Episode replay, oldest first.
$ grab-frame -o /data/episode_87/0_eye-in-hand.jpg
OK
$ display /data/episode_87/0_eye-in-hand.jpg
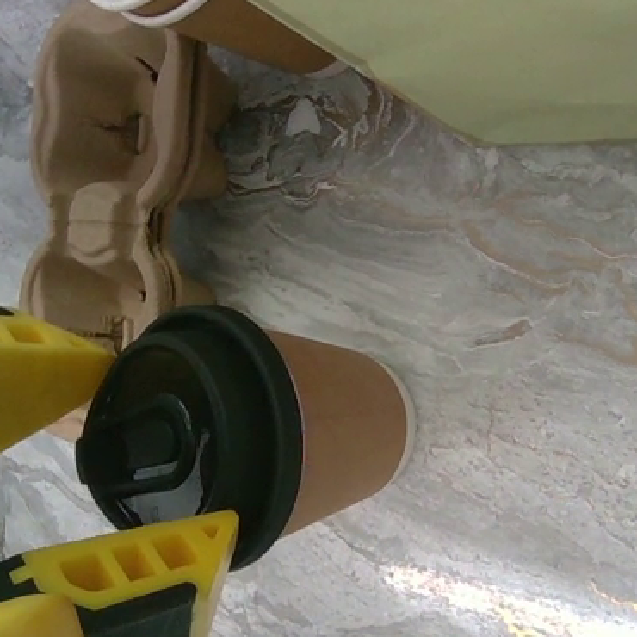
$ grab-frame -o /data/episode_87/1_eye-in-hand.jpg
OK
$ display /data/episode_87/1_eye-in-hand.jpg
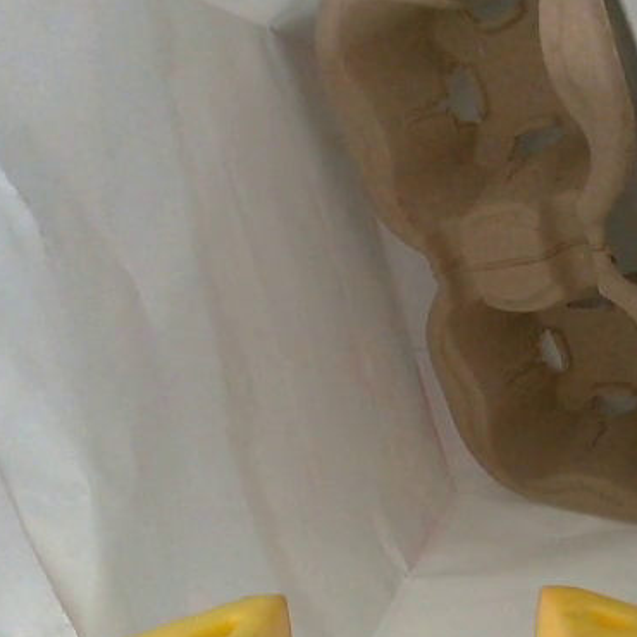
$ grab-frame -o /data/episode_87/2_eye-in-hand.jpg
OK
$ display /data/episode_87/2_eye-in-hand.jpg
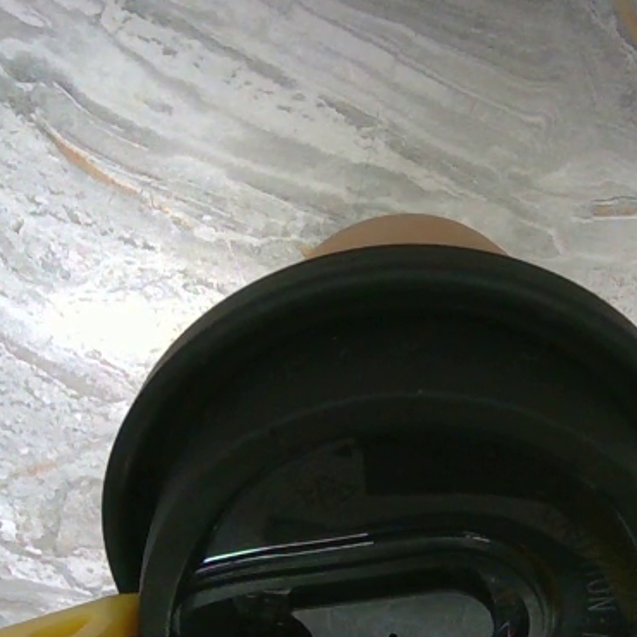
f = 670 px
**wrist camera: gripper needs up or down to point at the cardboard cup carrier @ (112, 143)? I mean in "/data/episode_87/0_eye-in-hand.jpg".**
up

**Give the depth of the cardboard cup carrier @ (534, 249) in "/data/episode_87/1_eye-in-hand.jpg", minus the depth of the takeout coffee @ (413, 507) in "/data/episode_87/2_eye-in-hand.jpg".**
13.8 cm

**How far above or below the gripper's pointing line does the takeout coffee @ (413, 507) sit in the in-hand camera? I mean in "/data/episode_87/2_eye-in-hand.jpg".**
2.5 cm up

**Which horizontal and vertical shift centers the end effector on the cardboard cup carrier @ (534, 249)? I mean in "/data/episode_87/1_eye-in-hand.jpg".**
4.0 cm to the right, 1.5 cm up

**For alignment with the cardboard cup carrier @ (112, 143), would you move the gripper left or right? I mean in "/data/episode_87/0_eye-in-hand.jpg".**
left

